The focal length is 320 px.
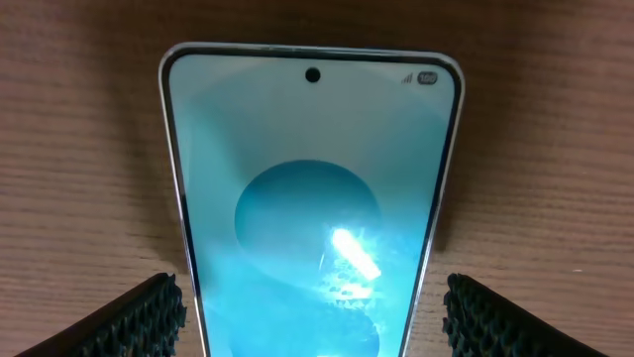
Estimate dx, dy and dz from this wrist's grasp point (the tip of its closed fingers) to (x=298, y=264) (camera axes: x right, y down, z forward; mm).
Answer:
(-5, -8, 0)

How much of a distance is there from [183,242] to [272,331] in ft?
0.14

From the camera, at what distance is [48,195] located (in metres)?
0.09

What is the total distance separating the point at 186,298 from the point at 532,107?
121 mm

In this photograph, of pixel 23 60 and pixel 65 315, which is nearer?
pixel 23 60

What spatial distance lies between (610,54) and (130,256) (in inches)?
5.77

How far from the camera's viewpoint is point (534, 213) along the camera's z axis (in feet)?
0.33

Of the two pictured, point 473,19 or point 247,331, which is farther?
point 247,331

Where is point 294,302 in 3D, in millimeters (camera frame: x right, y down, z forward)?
(-8, 39, 101)

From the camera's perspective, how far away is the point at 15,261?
3.97 inches

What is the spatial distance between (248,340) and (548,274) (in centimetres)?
10.5

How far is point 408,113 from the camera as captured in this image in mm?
80

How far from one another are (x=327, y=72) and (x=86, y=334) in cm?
7.3

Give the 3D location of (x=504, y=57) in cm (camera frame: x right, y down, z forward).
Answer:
(4.6, -3.0, 8.0)

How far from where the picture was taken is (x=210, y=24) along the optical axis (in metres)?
0.07

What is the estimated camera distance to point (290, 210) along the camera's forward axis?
8.8 centimetres

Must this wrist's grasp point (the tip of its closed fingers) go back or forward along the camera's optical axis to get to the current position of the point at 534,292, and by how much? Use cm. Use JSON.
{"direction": "forward", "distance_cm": 1.8}

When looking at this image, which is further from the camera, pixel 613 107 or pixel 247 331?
pixel 247 331

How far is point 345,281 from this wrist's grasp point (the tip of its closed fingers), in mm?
10

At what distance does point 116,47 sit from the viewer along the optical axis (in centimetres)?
7.6

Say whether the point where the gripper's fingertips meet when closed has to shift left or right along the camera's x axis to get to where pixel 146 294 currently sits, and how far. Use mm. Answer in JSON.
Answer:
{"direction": "left", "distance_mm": 42}

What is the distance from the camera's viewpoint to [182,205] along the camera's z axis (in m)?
0.09

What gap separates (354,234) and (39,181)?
0.297ft

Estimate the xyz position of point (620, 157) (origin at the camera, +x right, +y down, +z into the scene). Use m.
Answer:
(0.087, -0.006, 0.092)

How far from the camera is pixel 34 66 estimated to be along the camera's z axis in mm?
77
